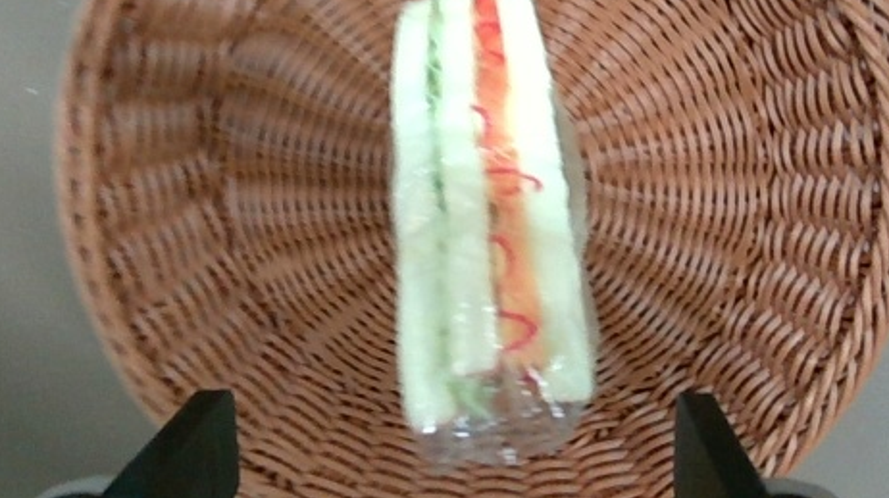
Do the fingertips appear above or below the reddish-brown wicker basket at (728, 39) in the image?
below
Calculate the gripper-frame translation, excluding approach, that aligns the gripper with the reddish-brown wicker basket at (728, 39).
9.2 cm to the right, 7.9 cm up
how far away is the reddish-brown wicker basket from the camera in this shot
27.8 cm
